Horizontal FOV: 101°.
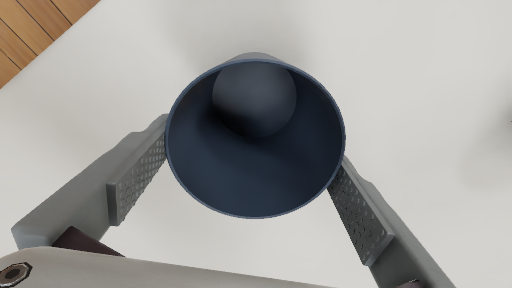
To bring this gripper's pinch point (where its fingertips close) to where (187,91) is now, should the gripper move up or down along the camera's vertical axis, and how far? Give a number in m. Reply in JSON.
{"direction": "up", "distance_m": 0.028}

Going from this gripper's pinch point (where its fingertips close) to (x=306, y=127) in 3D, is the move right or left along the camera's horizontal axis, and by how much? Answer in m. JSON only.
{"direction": "right", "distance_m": 0.044}

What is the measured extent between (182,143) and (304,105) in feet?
0.359

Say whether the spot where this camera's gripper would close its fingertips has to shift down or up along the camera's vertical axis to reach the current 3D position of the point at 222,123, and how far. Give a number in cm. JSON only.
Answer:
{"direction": "up", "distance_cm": 2.5}

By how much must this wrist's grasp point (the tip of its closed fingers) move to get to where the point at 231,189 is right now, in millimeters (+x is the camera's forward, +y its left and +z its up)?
(12, 18, -31)

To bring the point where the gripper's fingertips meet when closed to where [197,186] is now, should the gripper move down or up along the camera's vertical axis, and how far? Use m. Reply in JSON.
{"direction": "down", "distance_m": 0.025}

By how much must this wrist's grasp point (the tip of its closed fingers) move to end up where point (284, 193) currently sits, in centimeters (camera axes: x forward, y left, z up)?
(0.7, -2.1, -3.3)

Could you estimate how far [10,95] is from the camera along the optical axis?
22.2 cm

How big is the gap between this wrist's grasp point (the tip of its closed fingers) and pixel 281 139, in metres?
0.074

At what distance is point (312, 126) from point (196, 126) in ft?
0.298

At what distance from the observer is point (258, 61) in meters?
0.096

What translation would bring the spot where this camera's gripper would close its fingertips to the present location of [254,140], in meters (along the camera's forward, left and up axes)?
(0.086, 0.001, 0.007)

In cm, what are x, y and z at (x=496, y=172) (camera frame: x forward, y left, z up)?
(27.3, -31.0, -3.7)

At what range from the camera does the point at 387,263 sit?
3.43 inches

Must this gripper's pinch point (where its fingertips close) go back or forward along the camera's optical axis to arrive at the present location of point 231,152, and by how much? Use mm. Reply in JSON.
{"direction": "forward", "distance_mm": 53}

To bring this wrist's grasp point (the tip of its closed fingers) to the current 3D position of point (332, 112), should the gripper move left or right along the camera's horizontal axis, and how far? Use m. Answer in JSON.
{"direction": "right", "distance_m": 0.043}

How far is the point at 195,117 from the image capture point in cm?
16.2

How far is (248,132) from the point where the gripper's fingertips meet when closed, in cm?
8.9

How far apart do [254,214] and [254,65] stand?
0.446 ft

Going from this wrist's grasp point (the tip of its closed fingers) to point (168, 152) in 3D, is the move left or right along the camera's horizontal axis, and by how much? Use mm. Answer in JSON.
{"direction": "left", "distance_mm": 48}
